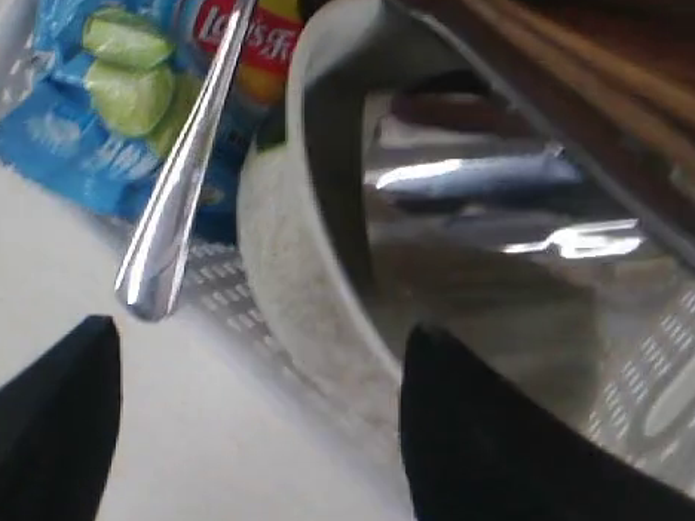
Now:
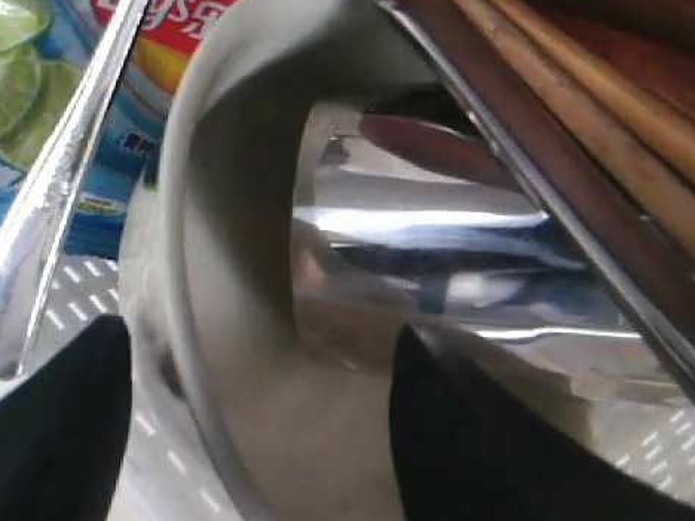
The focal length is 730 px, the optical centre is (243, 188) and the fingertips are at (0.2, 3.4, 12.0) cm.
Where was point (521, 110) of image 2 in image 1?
[528, 75]
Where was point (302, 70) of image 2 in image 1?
[355, 65]
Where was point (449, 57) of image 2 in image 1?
[468, 43]
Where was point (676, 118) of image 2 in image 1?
[629, 61]
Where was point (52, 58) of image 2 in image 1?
[180, 72]
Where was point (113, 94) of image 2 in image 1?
[228, 92]
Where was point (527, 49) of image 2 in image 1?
[522, 30]
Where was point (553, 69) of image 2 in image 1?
[542, 41]
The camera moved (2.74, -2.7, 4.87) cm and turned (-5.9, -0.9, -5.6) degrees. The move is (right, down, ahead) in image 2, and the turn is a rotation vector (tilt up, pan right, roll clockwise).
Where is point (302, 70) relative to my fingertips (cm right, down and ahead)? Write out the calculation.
Same point in image 1: (355, 65)
Lens distortion: small
Without the rotation = (355, 65) rotated by (5.9, 0.9, 5.6) degrees = (385, -2)
Shift in x = 385 - 302 = 83 px
Pixels from centre = 385 - 243 = 142 px
Depth = (focal length * move right - pixels from centre * move ahead) / shift = (730 * 2.74 - 142 * 4.87) / 83 = (2000.2 - 691.54) / 83 = 1308.66 / 83 = 15.8 cm
Right of the camera = (x - centre x) * depth / focal length = (302 - 243) * 15.8 / 730 = 1.3 cm
Down from the camera = (y - centre y) * depth / focal length = (70 - 188) * 15.8 / 730 = -2.6 cm
From the fingertips = (right, down, depth) - fingertips = (1.3, -2.6, 15.8) - (0.2, 3.4, 12.0) = (1.1, -6.0, 3.8) cm
Between the fingers? no
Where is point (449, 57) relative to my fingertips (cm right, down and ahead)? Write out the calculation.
Same point in image 1: (468, 43)
Lens distortion: small
Without the rotation = (468, 43) rotated by (5.9, 0.9, 5.6) degrees = (504, -14)
Shift in y = -14 - 57 = -71 px
Pixels from centre = -14 - 188 = -202 px
Depth = (focal length * move down - pixels from centre * move ahead) / shift = (730 * (-2.7) - (-202) * 4.87) / (-71) = (-1971 - (-983.74)) / (-71) = -987.26 / (-71) = 13.9 cm
Right of the camera = (x - centre x) * depth / focal length = (449 - 243) * 13.9 / 730 = 3.9 cm
Down from the camera = (y - centre y) * depth / focal length = (57 - 188) * 13.9 / 730 = -2.5 cm
From the fingertips = (right, down, depth) - fingertips = (3.9, -2.5, 13.9) - (0.2, 3.4, 12.0) = (3.7, -5.9, 1.9) cm
Between the fingers? no
